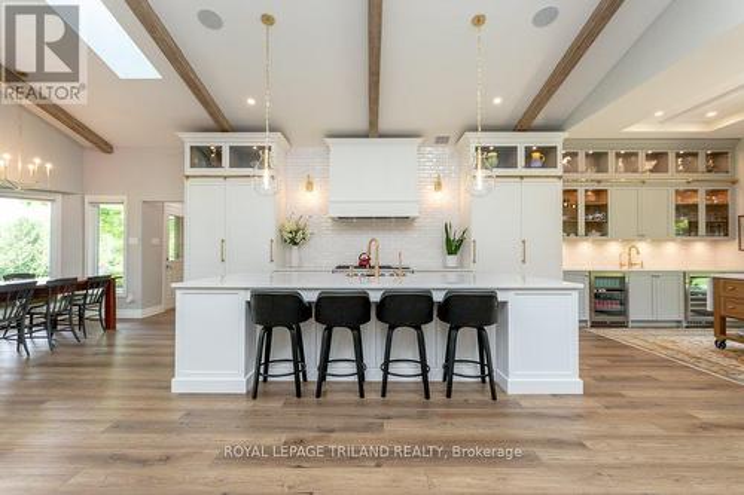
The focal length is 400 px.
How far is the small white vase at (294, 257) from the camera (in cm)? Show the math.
Edge pixels: (295, 245), (294, 267)
Physical span ~ 34.7 cm
Span in pixels = sqrt((295 - 294)**2 + (267 - 245)**2) = 22 px
Depth = focal length * physical span / span in pixels = 400 * 34.7 / 22 = 630.9 cm
